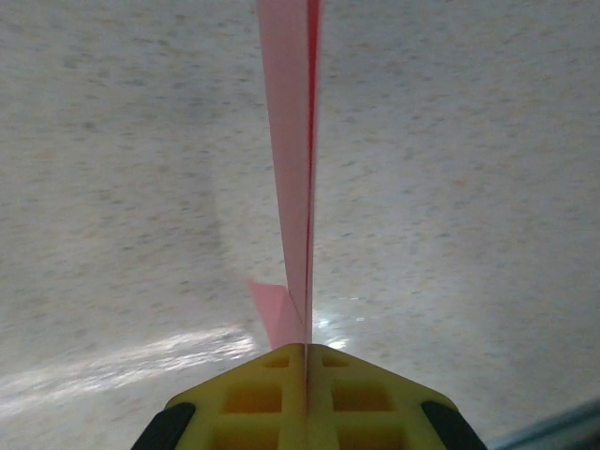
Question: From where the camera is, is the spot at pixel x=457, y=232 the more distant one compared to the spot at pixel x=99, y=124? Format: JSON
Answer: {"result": true}

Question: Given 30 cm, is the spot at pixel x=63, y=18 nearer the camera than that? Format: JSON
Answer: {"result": true}

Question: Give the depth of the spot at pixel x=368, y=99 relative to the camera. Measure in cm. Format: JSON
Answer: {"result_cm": 23.3}

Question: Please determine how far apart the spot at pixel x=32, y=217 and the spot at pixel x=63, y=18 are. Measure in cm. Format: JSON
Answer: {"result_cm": 10.2}

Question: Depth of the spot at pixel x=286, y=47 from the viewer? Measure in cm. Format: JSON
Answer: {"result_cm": 21.5}

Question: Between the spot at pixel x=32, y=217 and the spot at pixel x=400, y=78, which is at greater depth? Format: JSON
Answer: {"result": "spot at pixel x=400, y=78"}

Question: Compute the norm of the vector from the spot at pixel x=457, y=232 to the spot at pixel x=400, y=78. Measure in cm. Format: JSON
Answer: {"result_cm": 11.6}

